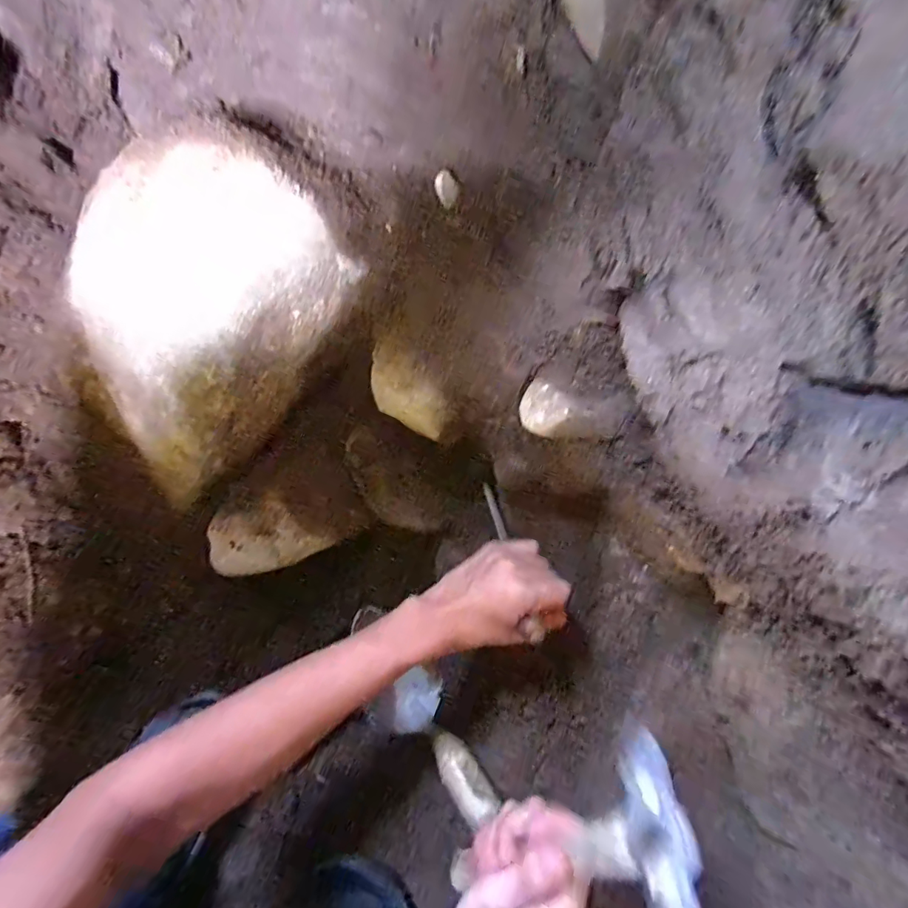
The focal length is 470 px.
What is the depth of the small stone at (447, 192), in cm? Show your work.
Edge pixels: (439, 171), (455, 206)
Physical size ~ 3.7 cm
Size in pixels = sqrt((455 - 439)**2 + (206 - 171)**2) = 38 px
Distance = focal length * physical size / size in pixels = 470 * 3.7 / 38 = 45.8 cm
